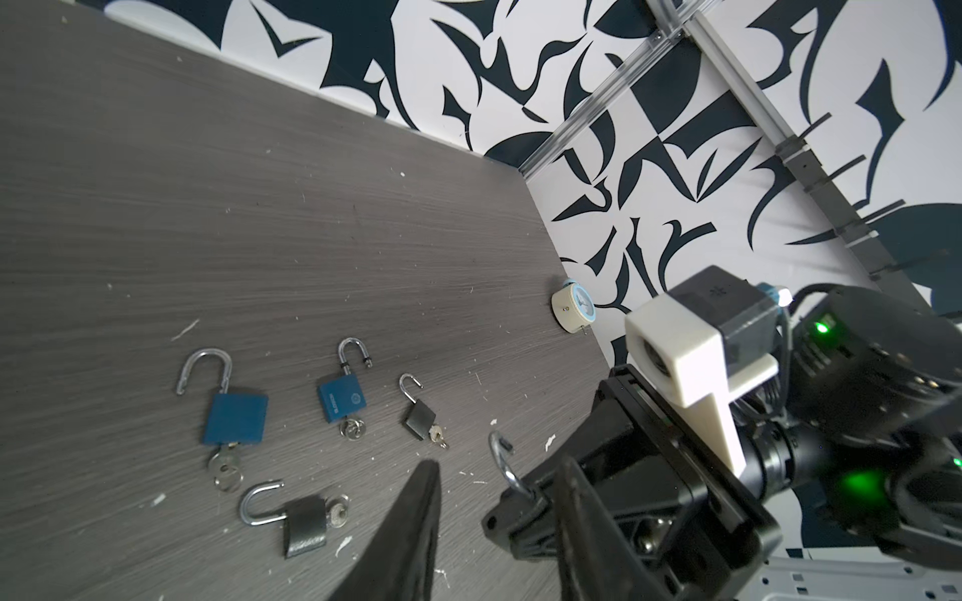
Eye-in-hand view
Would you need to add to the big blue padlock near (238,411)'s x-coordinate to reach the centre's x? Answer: yes
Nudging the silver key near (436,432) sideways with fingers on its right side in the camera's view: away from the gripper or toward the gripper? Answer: away from the gripper
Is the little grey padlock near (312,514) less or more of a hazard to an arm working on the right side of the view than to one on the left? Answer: less
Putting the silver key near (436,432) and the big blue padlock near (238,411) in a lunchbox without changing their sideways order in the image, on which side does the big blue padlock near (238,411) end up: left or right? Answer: left
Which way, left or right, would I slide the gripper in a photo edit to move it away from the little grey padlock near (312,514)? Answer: right
